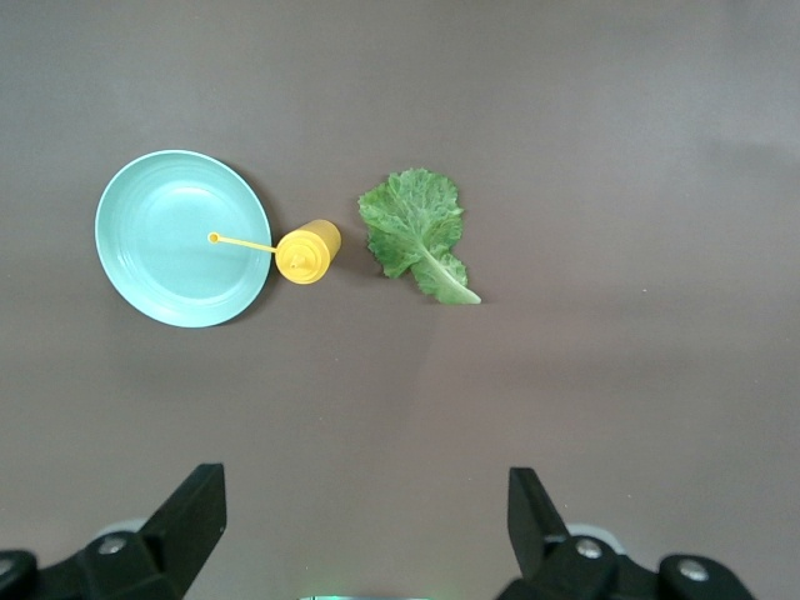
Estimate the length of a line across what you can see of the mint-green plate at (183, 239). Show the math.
Physical size: about 20.0 cm
Opposite edges: (183, 150), (183, 326)
Size in pixels = 326 - 150 = 176 px
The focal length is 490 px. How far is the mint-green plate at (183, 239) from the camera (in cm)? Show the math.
Distance = focal length * physical size / size in pixels = 490 * 20.0 / 176 = 55.7 cm
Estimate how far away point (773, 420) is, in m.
0.615
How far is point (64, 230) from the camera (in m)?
0.563
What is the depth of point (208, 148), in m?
0.541
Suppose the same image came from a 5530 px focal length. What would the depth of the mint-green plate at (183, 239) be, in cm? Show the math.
Distance = focal length * physical size / size in pixels = 5530 * 20.0 / 176 = 628.4 cm
